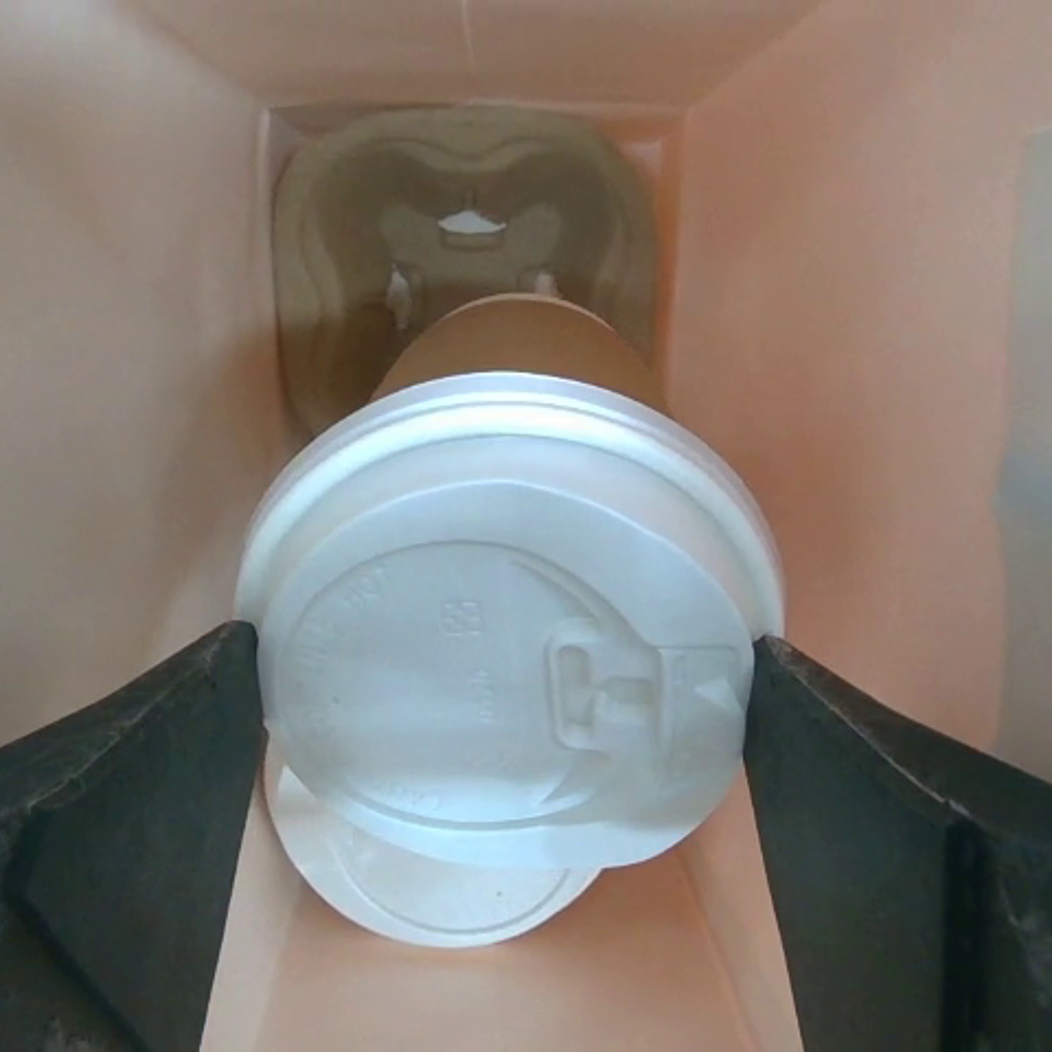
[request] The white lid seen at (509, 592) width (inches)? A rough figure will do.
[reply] 3in
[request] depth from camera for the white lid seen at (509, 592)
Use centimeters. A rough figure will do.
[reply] 13cm
